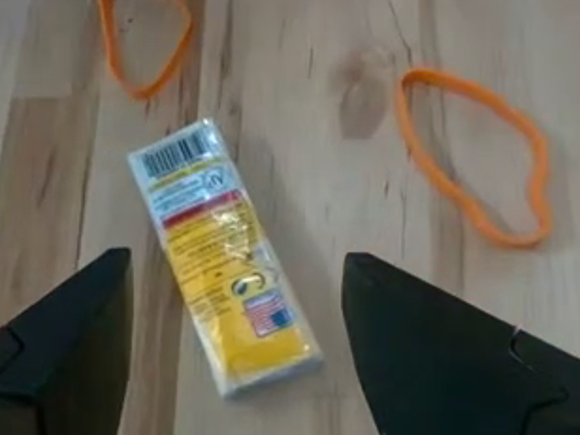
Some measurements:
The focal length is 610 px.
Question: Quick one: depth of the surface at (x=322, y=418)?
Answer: 8.3 inches

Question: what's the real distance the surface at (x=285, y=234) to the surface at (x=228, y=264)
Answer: 1.1 inches

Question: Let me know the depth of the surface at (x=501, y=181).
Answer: 9.1 inches

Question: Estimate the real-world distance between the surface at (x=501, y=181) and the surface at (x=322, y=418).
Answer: 4.1 inches

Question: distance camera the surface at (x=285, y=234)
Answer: 9.1 inches

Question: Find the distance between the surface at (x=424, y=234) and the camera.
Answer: 8.9 inches

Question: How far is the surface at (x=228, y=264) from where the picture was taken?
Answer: 8.4 inches

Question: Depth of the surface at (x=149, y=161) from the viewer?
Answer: 9.0 inches

